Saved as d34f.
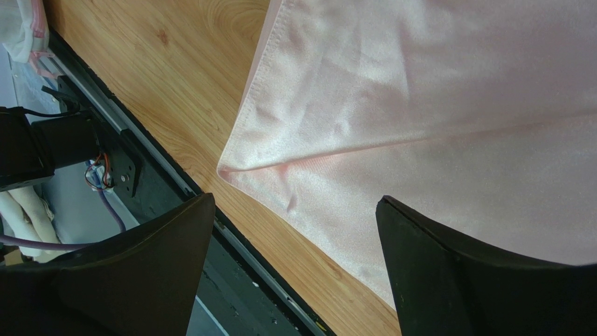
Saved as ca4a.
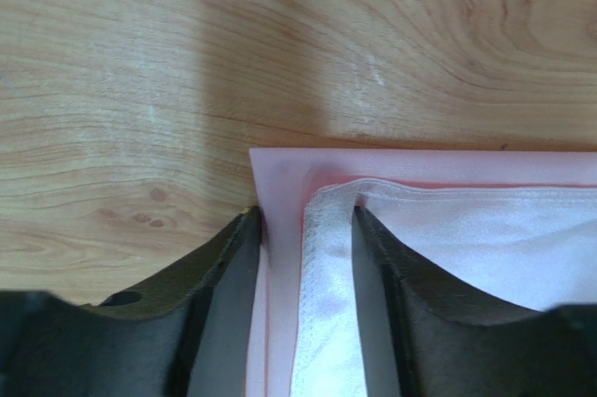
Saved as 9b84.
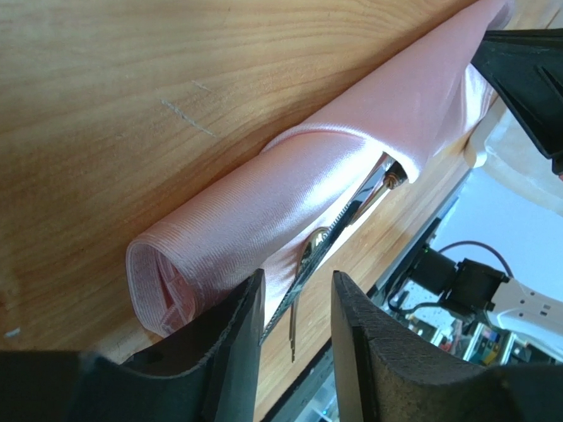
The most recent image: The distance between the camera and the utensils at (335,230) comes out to 165 mm.
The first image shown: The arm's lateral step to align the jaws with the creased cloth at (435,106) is 76 mm right.
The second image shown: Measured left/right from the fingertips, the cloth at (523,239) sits 85 mm right.
